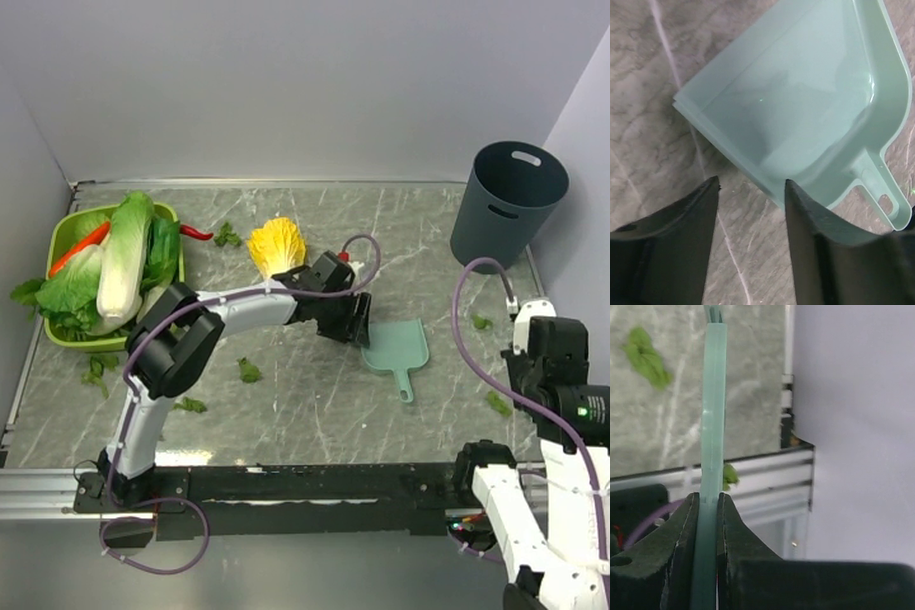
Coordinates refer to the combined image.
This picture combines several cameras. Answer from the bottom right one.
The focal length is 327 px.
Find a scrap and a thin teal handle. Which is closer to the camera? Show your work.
Scrap: at (647, 357), depth ≈ 30.2 cm
Thin teal handle: at (714, 385), depth ≈ 13.3 cm
Depths: 13.3 < 30.2
Closer to the camera: thin teal handle
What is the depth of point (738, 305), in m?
0.327
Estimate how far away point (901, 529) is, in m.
0.319
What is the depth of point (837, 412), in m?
0.370
